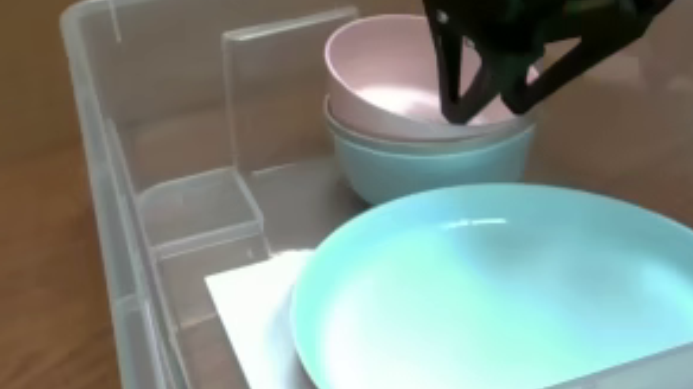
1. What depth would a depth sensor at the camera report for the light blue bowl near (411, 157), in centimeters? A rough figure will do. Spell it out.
Thirty-nine centimetres
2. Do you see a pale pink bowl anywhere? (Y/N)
Y
